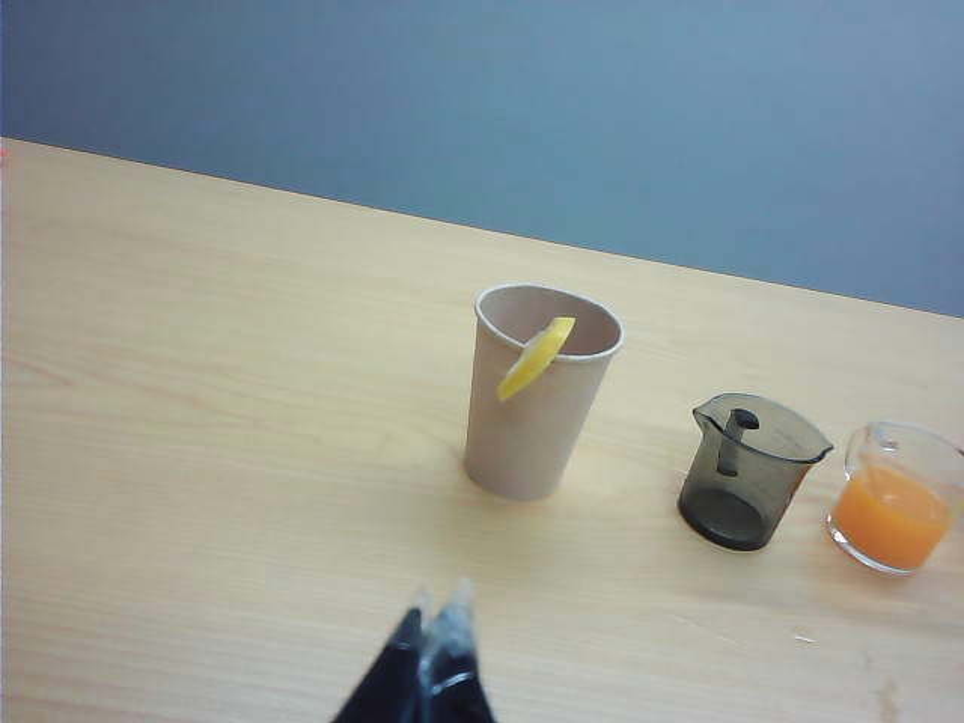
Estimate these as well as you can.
(1) will need to grip the beige paper cup at (x=520, y=440), how wide is it
Give it in m. Tell me briefly.
Solution: The width across the beige paper cup at (x=520, y=440) works out to 0.059 m.
(2) What's the end-to-end length of the beige paper cup at (x=520, y=440), in m? Tell me briefly.
Solution: The length of the beige paper cup at (x=520, y=440) is about 0.109 m.
(3) What depth would a depth sensor at the camera report for the lemon slice at (x=539, y=350), in m? Tell me briefly.
Solution: Relative to the camera, the lemon slice at (x=539, y=350) sits at a depth of 0.276 m.
